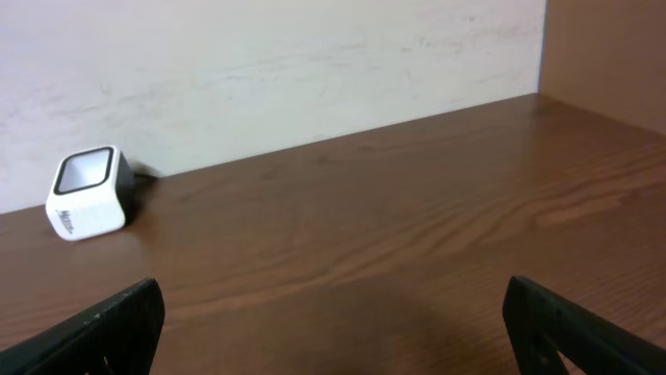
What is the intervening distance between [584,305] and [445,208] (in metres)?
0.161

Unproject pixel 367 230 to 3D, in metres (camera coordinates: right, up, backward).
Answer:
(0.043, -0.050, -0.380)

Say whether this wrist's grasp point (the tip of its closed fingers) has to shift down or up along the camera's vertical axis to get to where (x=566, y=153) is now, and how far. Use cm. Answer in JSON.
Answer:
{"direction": "up", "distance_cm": 7.9}

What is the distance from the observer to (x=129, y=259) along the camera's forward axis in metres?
0.405

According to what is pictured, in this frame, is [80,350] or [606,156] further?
[606,156]

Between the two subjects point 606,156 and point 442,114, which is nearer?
point 606,156

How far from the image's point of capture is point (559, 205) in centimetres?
36.4

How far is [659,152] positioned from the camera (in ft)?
1.380

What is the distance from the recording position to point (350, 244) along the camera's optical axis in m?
0.366

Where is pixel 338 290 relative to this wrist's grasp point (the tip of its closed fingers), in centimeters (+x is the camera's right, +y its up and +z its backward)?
(0.8, -6.1, -21.7)

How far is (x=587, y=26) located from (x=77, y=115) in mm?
811

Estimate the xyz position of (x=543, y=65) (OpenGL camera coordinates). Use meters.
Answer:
(0.398, 0.225, -0.623)

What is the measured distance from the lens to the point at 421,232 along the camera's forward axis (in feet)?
1.189

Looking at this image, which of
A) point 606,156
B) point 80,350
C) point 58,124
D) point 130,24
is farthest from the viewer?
point 58,124

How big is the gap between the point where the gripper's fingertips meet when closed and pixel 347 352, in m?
0.188

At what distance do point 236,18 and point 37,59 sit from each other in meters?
0.288

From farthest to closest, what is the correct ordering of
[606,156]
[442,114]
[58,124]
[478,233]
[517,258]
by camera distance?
[442,114] > [58,124] > [606,156] > [478,233] > [517,258]

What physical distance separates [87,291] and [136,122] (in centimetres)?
28.6

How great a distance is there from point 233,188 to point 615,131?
568 mm

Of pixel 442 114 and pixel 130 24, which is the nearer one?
pixel 130 24

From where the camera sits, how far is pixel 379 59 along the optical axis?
1.886 ft

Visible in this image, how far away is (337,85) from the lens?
582 millimetres

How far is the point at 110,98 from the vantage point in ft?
1.708

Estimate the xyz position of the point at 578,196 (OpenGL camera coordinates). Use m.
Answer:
(0.277, -0.011, -0.373)

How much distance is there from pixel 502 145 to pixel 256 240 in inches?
14.87

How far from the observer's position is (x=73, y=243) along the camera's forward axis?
17.96 inches

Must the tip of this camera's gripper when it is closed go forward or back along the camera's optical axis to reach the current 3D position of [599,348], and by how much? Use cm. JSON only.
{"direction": "back", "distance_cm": 3.1}
